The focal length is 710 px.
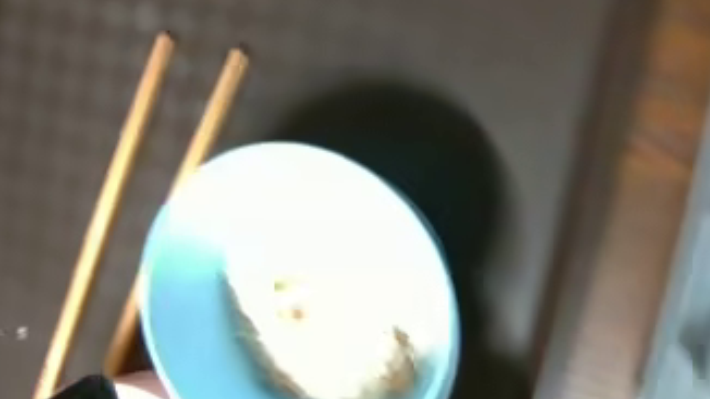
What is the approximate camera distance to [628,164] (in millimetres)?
248

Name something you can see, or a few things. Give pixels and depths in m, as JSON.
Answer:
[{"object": "blue bowl", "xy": [299, 328], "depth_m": 0.287}]

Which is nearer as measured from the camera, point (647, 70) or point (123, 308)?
point (647, 70)

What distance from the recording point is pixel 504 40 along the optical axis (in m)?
0.259

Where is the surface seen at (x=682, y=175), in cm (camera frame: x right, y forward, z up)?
(11.6, 24.2, 0.8)

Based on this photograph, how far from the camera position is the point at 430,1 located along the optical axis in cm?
26.8

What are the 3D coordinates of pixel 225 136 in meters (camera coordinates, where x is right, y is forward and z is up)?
(-0.054, 0.306, 0.027)

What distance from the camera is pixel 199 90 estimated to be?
308 mm

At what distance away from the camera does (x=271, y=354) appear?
293 millimetres

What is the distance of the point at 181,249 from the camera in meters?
0.289

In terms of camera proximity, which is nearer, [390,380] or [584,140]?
[584,140]

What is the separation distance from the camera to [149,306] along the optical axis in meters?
0.278

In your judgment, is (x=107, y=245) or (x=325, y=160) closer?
(x=325, y=160)

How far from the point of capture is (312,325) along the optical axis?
0.285 m

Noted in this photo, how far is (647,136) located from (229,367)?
18.3 centimetres

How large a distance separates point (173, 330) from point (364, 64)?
0.128 metres

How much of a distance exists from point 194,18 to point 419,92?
0.104m

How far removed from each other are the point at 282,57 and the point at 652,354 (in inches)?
7.26
